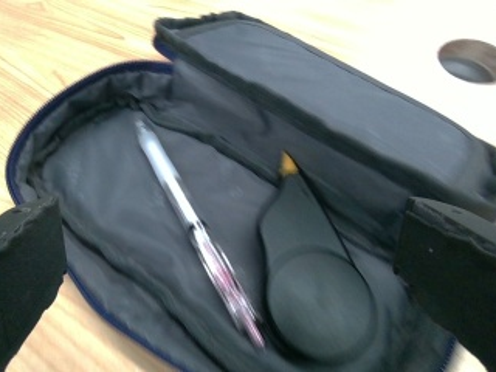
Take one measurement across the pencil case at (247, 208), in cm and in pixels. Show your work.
Physical size ≈ 21.0 cm
Opposite edges: (45, 104), (408, 292)
Size in the image = √((408 − 45)² + (292 − 104)²) = 409 px
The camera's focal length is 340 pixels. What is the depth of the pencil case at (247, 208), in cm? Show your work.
Distance = focal length × physical size / size in the image = 340 × 21.0 / 409 = 17.5 cm
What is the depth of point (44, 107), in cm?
18.1
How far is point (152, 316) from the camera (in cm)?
16.0
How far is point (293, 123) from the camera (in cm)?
17.3
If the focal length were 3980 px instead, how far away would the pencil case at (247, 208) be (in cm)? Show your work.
Distance = focal length × physical size / size in the image = 3980 × 21.0 / 409 = 204.4 cm
